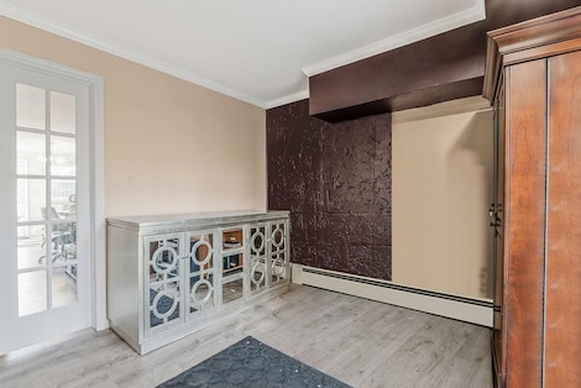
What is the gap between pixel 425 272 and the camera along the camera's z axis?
3.06 meters

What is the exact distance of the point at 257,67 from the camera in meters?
2.92

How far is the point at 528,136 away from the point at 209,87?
282 centimetres

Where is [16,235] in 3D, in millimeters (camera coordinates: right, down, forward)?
(-2021, 307, 1816)

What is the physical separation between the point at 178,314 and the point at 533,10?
295 centimetres

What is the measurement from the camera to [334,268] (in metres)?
3.48

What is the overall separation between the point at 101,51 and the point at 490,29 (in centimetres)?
281

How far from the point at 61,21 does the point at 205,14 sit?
113cm

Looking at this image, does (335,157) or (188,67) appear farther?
(335,157)

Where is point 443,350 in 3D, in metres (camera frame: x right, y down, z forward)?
(1.10, 1.17, 2.37)

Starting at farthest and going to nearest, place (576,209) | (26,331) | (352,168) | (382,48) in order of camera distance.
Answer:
(352,168), (382,48), (26,331), (576,209)

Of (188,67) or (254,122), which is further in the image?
(254,122)

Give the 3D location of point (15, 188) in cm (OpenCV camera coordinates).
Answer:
(-202, -4, 179)

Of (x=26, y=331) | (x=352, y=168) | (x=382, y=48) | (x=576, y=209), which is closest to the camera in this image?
(x=576, y=209)

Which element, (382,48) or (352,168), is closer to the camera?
(382,48)

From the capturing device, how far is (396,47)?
2.55 metres

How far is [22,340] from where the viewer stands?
1849 mm

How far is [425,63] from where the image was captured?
7.96 ft

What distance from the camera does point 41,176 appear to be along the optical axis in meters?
1.93

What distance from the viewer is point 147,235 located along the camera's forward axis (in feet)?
6.57

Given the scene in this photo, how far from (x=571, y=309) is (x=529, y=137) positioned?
0.79 meters

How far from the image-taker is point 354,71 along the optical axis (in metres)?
2.76

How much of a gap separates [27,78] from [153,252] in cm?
163
